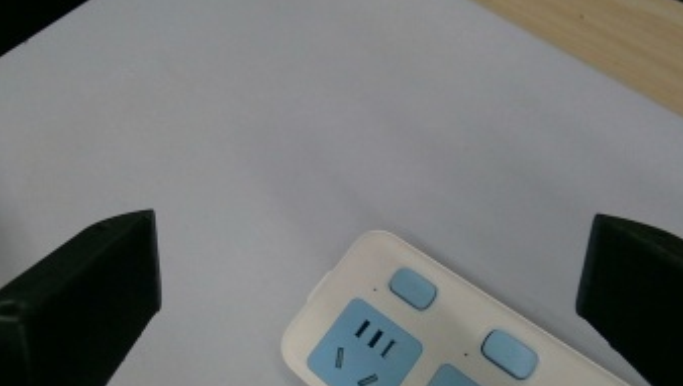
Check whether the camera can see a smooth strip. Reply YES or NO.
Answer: YES.
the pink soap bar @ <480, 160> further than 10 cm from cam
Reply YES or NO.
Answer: This image doesn't seem to have a pink soap bar in it.
